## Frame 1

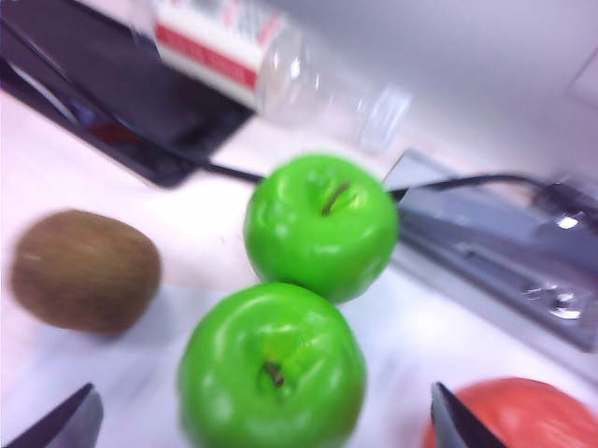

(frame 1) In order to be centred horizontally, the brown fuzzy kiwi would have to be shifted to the right.
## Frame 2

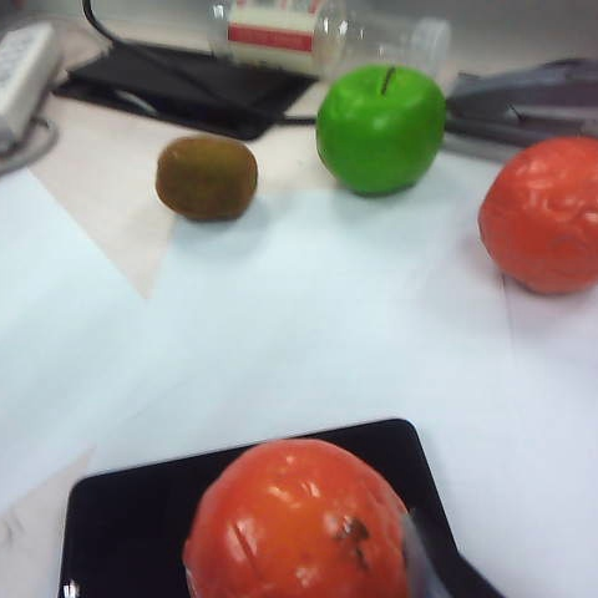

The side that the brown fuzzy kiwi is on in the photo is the left.
